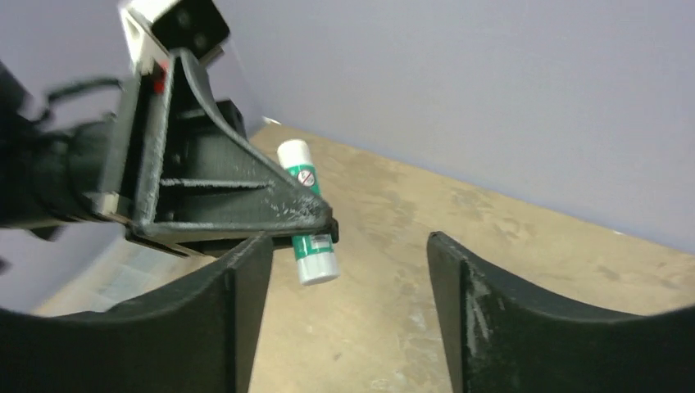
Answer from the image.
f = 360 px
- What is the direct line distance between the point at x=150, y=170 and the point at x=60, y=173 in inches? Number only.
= 2.4
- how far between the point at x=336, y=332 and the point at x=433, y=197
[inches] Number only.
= 10.1
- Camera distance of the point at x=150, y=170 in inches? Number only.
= 6.5
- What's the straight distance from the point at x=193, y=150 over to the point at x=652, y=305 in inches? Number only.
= 19.3
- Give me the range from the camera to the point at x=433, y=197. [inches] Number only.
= 22.4
